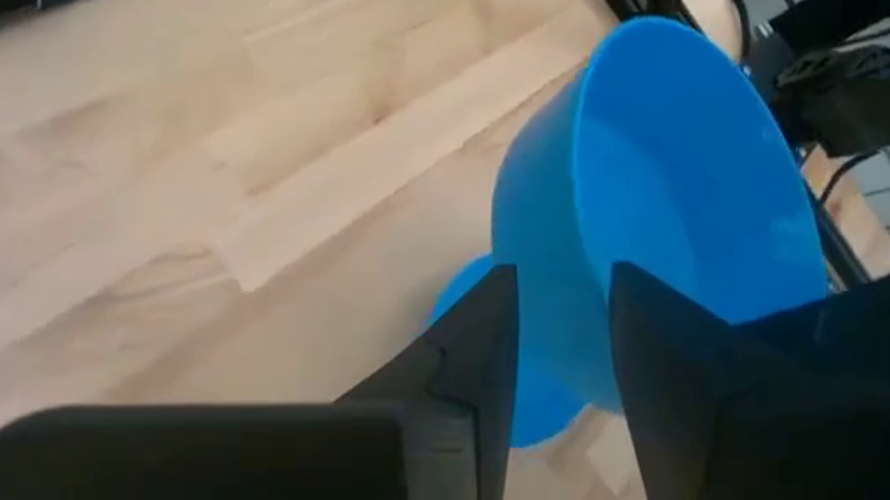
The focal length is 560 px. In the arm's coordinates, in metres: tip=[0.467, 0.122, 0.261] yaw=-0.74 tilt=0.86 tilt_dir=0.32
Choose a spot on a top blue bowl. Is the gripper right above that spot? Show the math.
Top blue bowl: pixel (648, 180)
Going straight down, the gripper lands at: (304, 360)
Gap right in the image ≈ 0.077 m
Gap up in the image ≈ 0.057 m
Image right, in the arm's axes = (cos(yaw), sin(yaw)) = (cos(-0.74), sin(-0.74)) = (0.738, -0.674)
Image up, in the arm's axes = (-sin(yaw), cos(yaw)) = (0.674, 0.738)
Move = gap right * image right + gap up * image up = 0.077 * (0.738, -0.674) + 0.057 * (0.674, 0.738) = (0.095, -0.010) m
Goal = tip + move = (0.467, 0.122) + (0.095, -0.010) = (0.562, 0.112) m
Distance to move = sqrt(0.095^2 + (-0.010)^2) = 0.096 m
Lined up (within 0.02 m)? 0.096 >= 0.02, so no
